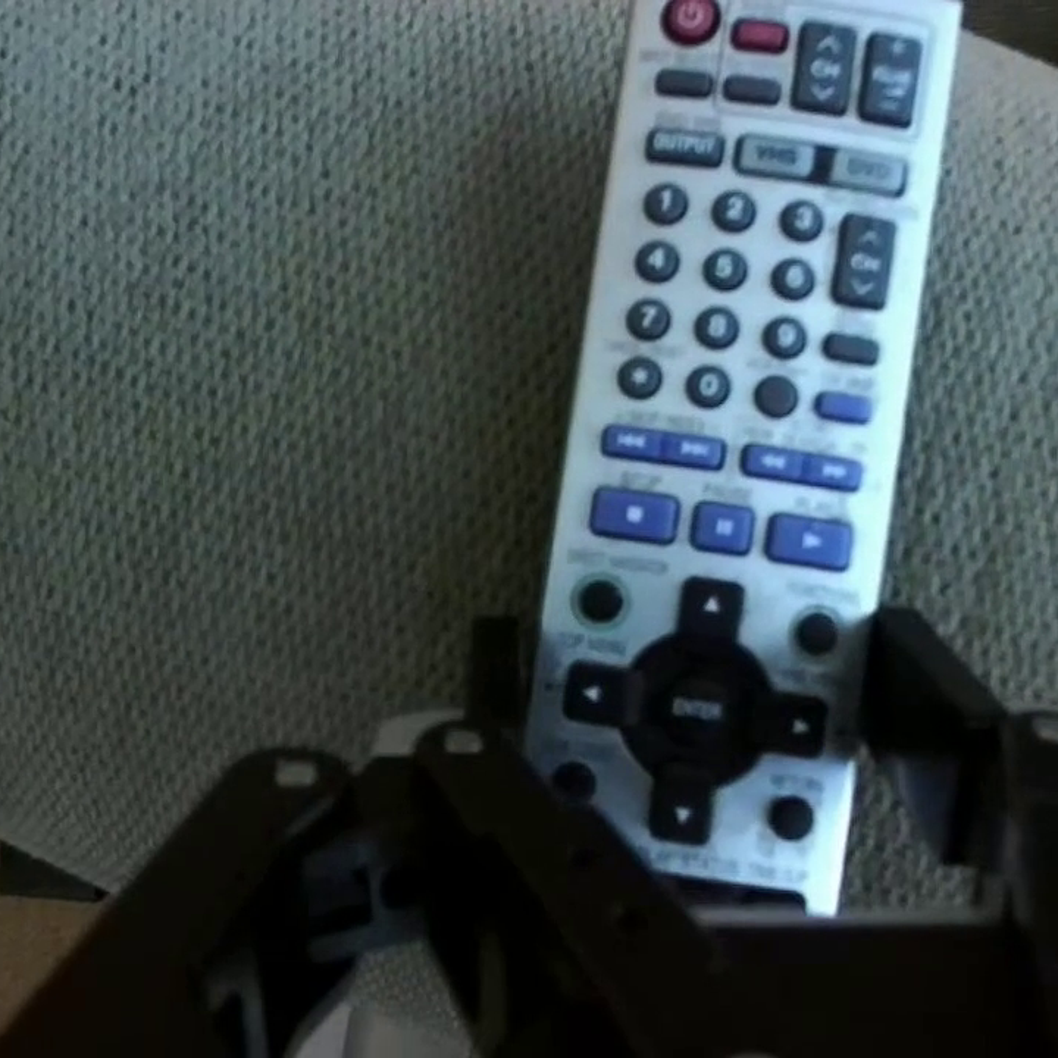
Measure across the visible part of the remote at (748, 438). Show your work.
True size ~ 5.0 cm
Edges: (572, 414), (898, 460)
Apparent size = sqrt((898 - 572)**2 + (460 - 414)**2) = 329 px
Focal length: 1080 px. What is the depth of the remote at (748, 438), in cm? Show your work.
Depth = focal length * true size / apparent size = 1080 * 5.0 / 329 = 16.4 cm
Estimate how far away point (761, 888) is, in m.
0.163
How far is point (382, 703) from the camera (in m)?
0.197
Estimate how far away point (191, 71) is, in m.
0.200
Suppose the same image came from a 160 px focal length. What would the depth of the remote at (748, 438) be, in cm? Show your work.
Depth = focal length * true size / apparent size = 160 * 5.0 / 329 = 2.4 cm
